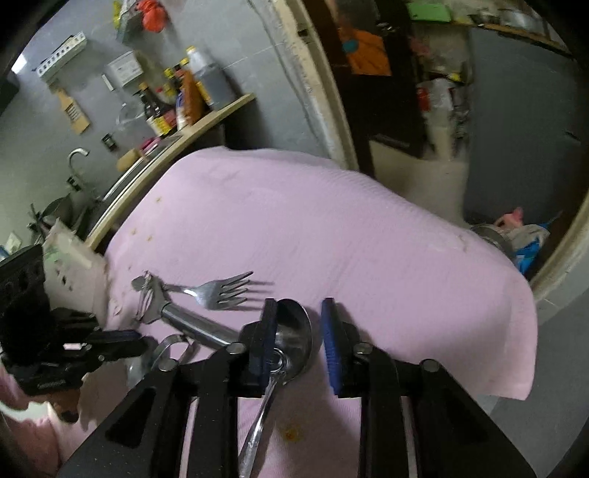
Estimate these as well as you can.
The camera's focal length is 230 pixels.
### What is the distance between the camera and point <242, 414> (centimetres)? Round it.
About 9 centimetres

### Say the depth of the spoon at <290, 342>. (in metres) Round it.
About 0.11 metres

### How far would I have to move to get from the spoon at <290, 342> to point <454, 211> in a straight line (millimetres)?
About 1064 millimetres

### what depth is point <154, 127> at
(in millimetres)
About 688 millimetres

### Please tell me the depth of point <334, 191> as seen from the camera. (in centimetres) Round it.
About 16 centimetres

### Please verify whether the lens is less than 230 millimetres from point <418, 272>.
Yes

